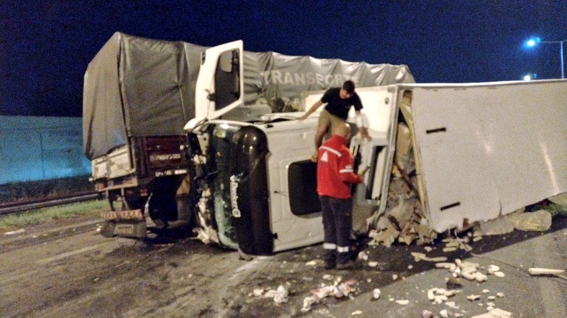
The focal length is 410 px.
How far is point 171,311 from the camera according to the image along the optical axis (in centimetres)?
398

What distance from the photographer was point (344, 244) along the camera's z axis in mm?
4488

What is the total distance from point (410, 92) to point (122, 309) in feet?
13.1

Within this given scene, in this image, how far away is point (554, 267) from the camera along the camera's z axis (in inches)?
164

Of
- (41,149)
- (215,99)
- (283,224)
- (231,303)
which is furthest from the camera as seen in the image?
(41,149)

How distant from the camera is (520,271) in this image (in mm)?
4129

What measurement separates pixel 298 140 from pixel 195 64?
9.16 ft

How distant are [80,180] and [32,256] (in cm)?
1134

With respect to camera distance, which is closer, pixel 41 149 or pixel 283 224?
pixel 283 224

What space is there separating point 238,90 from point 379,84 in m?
6.53

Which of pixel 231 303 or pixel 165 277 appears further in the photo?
pixel 165 277

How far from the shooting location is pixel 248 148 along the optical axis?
4.57 m

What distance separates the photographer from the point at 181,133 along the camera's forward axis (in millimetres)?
6445

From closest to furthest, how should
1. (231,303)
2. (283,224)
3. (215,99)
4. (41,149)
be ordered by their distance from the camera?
(231,303) → (283,224) → (215,99) → (41,149)

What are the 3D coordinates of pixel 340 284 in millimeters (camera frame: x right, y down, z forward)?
(574, 1270, 4125)

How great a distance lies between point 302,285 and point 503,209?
302cm

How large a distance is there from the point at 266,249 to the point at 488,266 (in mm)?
2378

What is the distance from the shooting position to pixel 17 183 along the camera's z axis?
1619 cm

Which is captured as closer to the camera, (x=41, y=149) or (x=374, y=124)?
(x=374, y=124)

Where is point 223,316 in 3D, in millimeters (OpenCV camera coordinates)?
(-555, 1453, 3771)

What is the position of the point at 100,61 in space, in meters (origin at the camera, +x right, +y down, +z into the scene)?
(-2.95, -1.58, 6.59)

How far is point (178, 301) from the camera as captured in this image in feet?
13.8

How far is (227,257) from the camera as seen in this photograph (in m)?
5.35
